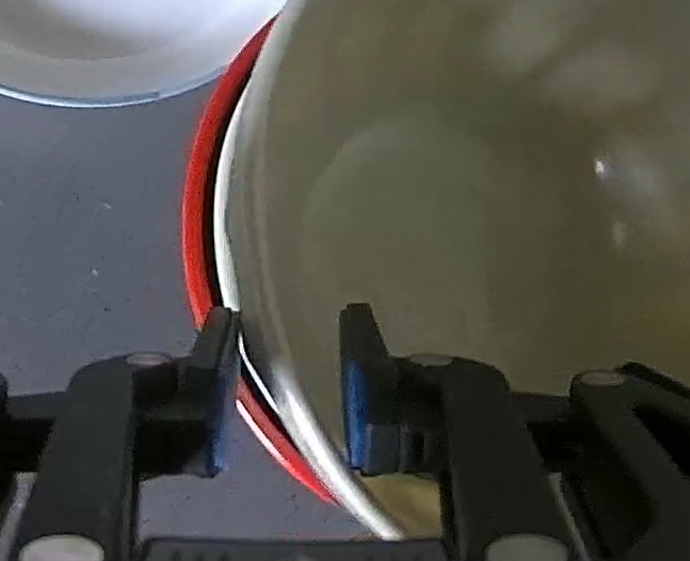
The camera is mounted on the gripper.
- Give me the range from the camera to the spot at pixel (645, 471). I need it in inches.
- approximately 3.0 in
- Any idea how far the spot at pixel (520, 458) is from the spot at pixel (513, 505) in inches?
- approximately 0.4 in
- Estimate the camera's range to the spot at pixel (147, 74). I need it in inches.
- approximately 10.2 in
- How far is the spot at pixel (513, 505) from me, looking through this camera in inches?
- approximately 2.9 in
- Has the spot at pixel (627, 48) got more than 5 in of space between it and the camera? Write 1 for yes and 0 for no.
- 1
